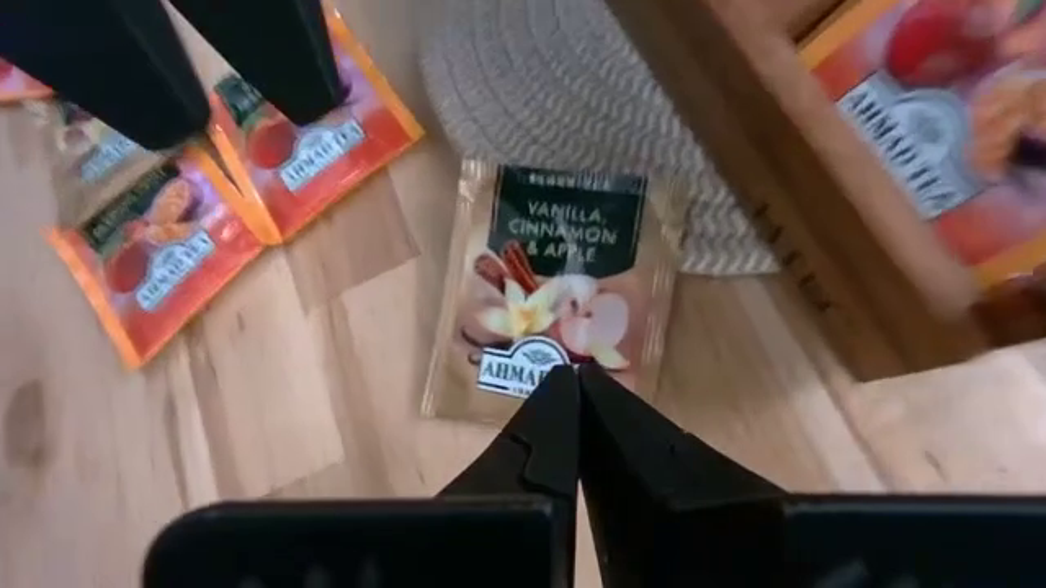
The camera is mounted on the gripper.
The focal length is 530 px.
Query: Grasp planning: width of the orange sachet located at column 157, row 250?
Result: Roughly 6.1 centimetres.
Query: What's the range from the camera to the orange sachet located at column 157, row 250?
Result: About 18.4 centimetres from the camera.
